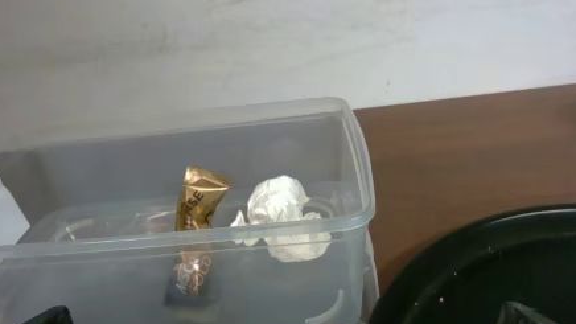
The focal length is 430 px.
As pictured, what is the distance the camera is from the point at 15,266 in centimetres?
24.5

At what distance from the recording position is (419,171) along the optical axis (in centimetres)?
46.2

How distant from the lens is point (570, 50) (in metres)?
0.593

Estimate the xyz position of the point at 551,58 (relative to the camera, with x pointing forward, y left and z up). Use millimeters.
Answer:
(599, -369, 144)

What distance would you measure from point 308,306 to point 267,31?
0.401m

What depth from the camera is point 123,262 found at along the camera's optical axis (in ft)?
0.802

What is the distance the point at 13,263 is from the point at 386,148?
0.394 m

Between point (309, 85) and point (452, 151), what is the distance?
0.722 feet

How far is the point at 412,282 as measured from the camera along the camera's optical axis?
308 mm

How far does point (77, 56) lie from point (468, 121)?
1.729 feet

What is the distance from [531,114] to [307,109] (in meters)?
0.339

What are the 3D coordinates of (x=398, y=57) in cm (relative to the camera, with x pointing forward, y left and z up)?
(59.3, -15.2, 14.3)

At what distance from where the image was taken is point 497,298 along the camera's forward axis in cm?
29.6

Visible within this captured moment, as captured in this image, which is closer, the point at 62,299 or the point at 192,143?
the point at 62,299

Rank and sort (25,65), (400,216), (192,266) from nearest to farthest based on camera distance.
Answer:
(192,266), (400,216), (25,65)

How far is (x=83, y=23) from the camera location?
1.849ft

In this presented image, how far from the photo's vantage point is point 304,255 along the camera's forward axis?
244 millimetres

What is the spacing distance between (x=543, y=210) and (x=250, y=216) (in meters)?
0.242

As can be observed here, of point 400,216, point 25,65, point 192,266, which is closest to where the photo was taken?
point 192,266

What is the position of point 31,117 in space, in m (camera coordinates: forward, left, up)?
(0.626, 0.375, 0.065)

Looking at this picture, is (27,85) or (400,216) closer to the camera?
(400,216)

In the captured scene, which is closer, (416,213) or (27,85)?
(416,213)

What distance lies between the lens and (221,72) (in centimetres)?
59.9
